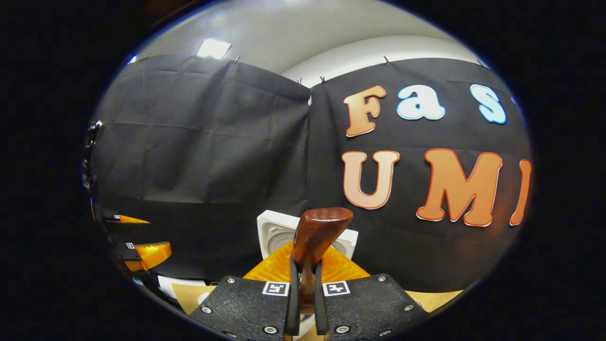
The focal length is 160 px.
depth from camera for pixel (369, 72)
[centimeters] 65.6 cm
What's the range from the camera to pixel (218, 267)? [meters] 0.696 m
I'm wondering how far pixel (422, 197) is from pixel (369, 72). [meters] 0.820 m
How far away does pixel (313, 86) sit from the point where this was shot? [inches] 39.5 in
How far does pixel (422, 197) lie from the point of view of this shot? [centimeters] 45.8 cm
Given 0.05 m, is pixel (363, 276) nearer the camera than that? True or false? False
